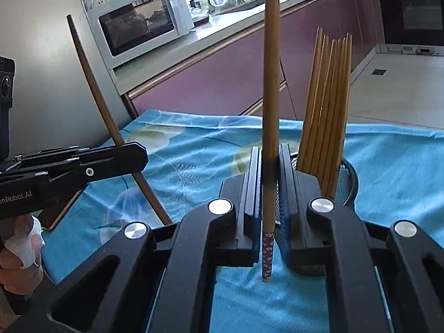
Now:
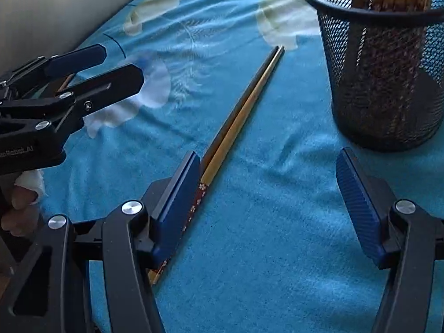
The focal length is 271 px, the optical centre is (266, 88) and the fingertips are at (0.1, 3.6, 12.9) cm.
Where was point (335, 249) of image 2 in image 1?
[279, 331]
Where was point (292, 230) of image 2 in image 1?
[254, 320]
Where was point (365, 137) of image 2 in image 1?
[299, 269]
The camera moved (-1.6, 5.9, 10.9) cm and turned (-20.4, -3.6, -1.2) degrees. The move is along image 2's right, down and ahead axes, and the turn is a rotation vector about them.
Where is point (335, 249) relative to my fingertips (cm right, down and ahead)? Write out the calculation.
In image 1: (279, 331)
Lens distortion: too large to triangulate
Depth ≈ 12.1 cm
Right of the camera ≈ 3.6 cm
Down from the camera ≈ 8.5 cm
Offset = (right, down, depth) - fingertips = (3.6, 8.5, 12.1) - (0.1, 3.6, 12.9) = (3.5, 4.9, -0.8) cm
Between the fingers? no
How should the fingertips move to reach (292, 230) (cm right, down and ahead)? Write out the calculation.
In image 1: (254, 320)
Lens distortion: too large to triangulate
Depth ≈ 13.7 cm
Right of the camera ≈ 1.4 cm
Down from the camera ≈ 8.0 cm
Offset = (right, down, depth) - fingertips = (1.4, 8.0, 13.7) - (0.1, 3.6, 12.9) = (1.3, 4.4, 0.8) cm
Between the fingers? no
